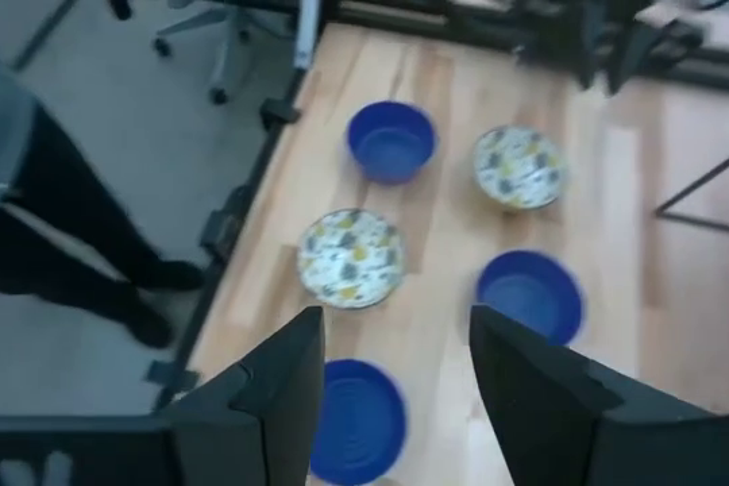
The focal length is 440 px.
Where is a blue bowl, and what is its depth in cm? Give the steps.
Pixel: (390, 132)
Endpoints: (356, 159), (429, 122)
Size in the image = √((429 − 356)² + (159 − 122)²) = 82 px
Physical size ≈ 10.9 cm
Distance = focal length × physical size ÷ size in the image = 440 × 10.9 ÷ 82 = 58.5 cm
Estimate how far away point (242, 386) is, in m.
0.067
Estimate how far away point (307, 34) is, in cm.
66.0
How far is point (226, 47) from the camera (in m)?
1.736
